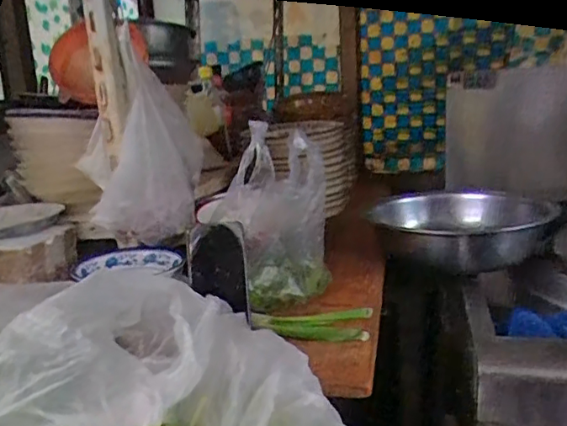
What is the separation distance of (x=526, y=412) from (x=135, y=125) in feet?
2.12

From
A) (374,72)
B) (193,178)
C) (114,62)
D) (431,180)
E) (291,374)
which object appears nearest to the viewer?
(291,374)

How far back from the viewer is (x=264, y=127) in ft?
2.77

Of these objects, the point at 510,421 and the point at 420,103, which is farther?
the point at 420,103

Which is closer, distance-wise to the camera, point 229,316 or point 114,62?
point 229,316

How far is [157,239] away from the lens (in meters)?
0.77

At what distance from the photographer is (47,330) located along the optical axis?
0.45 metres

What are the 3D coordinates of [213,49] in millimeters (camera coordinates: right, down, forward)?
(-239, -556, 1892)

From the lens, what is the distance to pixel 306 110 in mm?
1477

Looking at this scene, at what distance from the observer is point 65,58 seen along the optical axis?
84.9cm

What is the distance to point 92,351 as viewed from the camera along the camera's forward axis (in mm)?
424

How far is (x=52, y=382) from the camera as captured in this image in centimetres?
39.6

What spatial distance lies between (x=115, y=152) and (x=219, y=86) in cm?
66.1

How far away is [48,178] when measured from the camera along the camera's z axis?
0.83 meters

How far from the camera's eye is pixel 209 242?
72.2 cm

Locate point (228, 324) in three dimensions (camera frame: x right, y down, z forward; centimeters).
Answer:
(-6.2, 12.6, 62.9)

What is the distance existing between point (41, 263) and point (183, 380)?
34.6 centimetres

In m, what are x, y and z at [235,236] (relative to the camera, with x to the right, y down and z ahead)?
(-0.063, 0.032, 0.735)

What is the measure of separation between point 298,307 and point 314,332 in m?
0.08

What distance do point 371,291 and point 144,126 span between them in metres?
0.41

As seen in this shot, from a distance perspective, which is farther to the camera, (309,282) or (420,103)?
(420,103)

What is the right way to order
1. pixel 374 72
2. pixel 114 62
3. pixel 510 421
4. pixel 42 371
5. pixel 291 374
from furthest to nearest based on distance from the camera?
pixel 374 72, pixel 114 62, pixel 510 421, pixel 291 374, pixel 42 371

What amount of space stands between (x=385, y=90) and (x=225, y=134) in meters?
0.52
